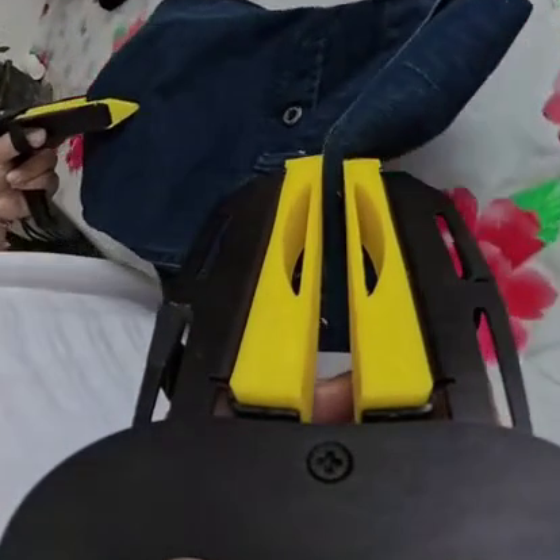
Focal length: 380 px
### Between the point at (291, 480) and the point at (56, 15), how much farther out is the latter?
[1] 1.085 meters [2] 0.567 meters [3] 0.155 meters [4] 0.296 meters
1

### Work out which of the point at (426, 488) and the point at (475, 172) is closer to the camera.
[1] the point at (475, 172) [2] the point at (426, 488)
2

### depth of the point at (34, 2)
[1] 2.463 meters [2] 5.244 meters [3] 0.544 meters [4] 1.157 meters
4

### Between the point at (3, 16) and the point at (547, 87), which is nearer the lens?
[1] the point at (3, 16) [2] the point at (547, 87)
2

